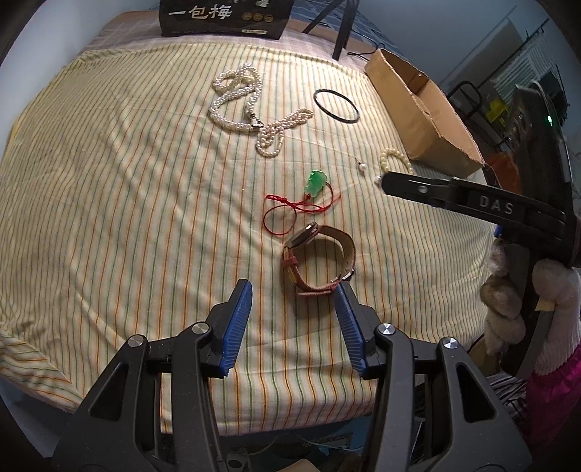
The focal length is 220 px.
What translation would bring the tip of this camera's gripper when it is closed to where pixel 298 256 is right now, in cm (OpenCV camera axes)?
(0.6, -1.2, 5.1)

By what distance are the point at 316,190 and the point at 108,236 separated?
186 mm

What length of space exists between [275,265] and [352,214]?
0.298ft

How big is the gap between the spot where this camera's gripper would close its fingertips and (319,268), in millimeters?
58

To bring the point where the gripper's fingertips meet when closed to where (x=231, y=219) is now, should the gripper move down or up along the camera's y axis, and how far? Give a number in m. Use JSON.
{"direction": "up", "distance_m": 0.042}

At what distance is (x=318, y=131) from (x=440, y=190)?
0.16 metres

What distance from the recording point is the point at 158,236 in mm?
150

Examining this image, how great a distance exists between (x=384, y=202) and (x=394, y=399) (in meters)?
0.22

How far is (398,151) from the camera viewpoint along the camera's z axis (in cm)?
26.7

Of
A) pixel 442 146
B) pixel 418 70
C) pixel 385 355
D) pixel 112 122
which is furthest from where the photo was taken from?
pixel 418 70

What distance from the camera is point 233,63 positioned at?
0.24 m

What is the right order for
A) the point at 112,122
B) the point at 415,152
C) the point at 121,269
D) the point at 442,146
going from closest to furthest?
the point at 121,269 < the point at 112,122 < the point at 442,146 < the point at 415,152

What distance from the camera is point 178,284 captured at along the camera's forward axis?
0.475ft

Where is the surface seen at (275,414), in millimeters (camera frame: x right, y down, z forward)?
(-11, 138, 124)

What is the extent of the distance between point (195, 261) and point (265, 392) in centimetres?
11.0

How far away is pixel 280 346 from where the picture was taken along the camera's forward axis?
0.15 m

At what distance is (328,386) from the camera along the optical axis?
5.75 inches

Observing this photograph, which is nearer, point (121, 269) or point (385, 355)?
point (385, 355)

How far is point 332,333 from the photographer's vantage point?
6.58 inches

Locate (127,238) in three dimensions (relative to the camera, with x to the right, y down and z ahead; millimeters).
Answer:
(-127, 7, 140)

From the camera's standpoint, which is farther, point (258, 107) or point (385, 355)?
point (258, 107)

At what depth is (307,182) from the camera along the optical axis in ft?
0.68

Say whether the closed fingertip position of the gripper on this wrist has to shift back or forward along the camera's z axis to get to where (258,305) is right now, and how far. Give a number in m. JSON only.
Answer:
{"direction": "forward", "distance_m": 0.028}

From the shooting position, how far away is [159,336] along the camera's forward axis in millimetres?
126

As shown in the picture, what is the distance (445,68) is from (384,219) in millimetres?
2293

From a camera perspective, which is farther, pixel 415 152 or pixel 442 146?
pixel 415 152

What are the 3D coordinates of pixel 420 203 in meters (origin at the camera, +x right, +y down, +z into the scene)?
(0.167, -0.032, 0.254)
